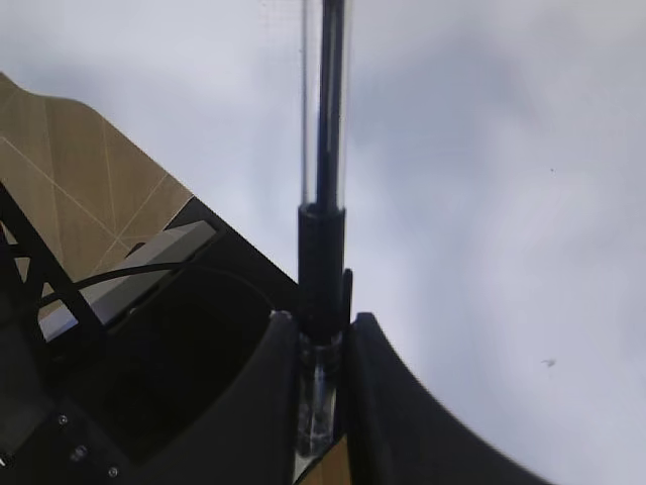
[request] Measure how much further back the point at (x=86, y=395) is relative to the point at (x=553, y=247). (in inches) Round it.
[reply] 2 in
[request] Who's closer to the camera, the point at (x=75, y=151) or the point at (x=173, y=106)?
[reply] the point at (x=173, y=106)
[request] how far between the point at (x=174, y=335) and the point at (x=86, y=395)
(in inches) Round it.
[reply] 9 in
[request] Looking at this photo, what's the depth of the point at (x=174, y=335)? (in inches) Round it.
[reply] 23 in
[request] How far away does the point at (x=194, y=43) sit from the point where this was shot? (in inches) Round it.
[reply] 14 in
[request] Tell me the distance between the camera and the point at (x=471, y=329). (in inches) Round it.
[reply] 13 in
